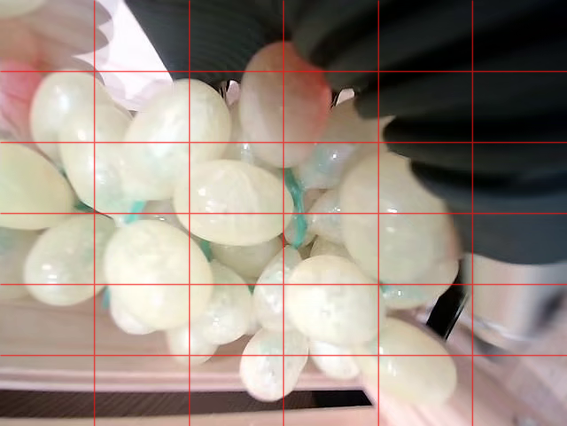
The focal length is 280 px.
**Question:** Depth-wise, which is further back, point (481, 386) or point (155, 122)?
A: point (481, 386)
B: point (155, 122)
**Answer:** A

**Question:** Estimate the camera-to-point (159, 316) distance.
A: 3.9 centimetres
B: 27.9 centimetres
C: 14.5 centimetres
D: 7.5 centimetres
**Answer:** D

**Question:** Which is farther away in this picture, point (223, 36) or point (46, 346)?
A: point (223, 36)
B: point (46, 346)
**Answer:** B

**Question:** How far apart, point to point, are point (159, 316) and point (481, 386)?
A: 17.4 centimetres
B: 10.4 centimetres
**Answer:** B

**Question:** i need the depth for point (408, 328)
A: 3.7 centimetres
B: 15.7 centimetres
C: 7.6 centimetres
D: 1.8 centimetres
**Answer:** C

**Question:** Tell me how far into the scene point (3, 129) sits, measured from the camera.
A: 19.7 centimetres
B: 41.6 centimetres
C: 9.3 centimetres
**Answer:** C

